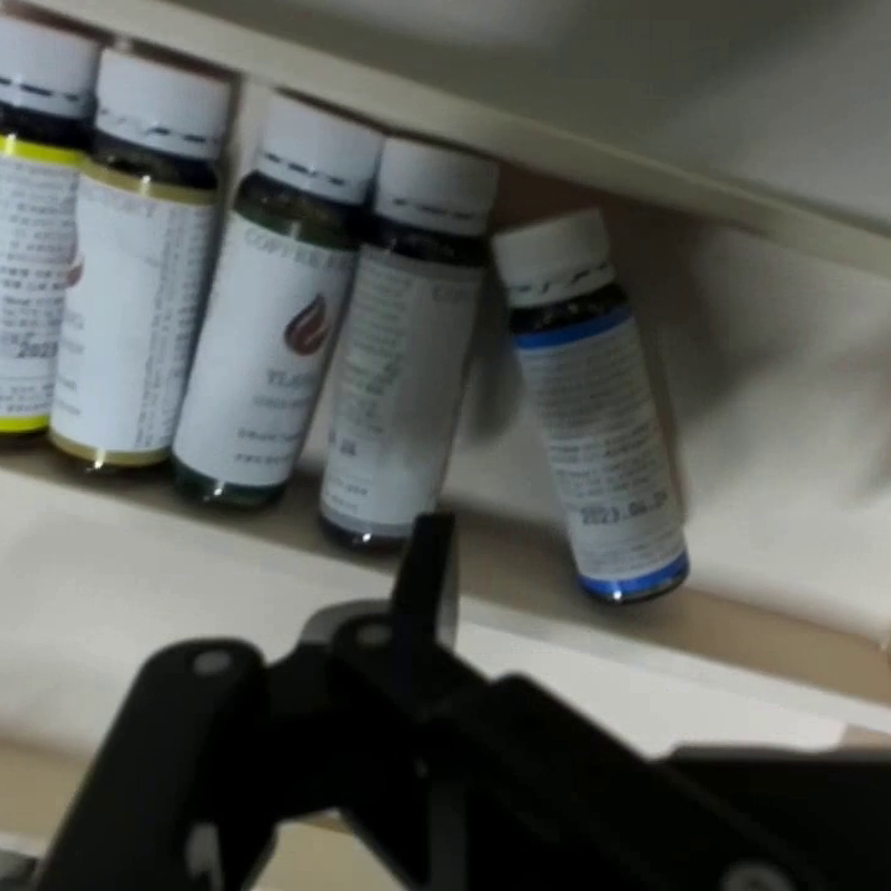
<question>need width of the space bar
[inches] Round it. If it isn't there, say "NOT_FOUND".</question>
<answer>NOT_FOUND</answer>
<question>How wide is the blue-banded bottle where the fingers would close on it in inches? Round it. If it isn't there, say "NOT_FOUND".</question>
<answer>1 inch</answer>
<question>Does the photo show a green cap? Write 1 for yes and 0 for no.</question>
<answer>0</answer>
